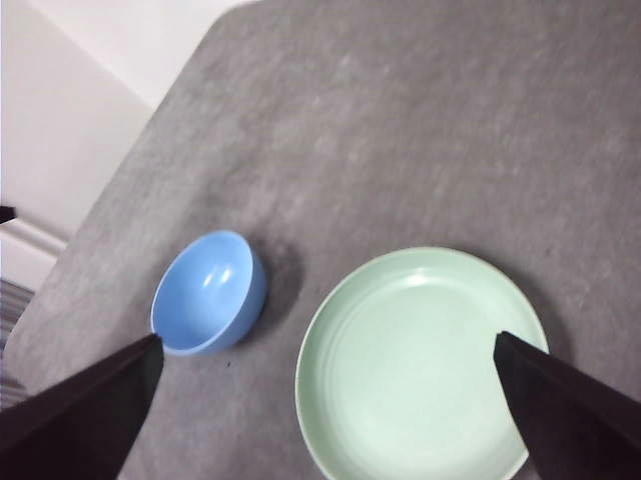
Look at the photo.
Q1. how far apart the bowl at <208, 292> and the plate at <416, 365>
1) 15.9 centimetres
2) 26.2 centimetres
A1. 2) 26.2 centimetres

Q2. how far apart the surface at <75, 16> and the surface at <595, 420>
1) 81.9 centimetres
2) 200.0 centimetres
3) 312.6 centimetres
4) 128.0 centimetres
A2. 4) 128.0 centimetres

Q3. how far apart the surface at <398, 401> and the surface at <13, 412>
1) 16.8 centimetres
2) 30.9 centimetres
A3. 2) 30.9 centimetres

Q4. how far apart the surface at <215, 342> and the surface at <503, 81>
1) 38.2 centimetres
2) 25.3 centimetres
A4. 1) 38.2 centimetres

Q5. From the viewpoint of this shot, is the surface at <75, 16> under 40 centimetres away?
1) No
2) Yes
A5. 1) No

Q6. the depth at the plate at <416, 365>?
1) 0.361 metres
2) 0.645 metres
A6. 1) 0.361 metres

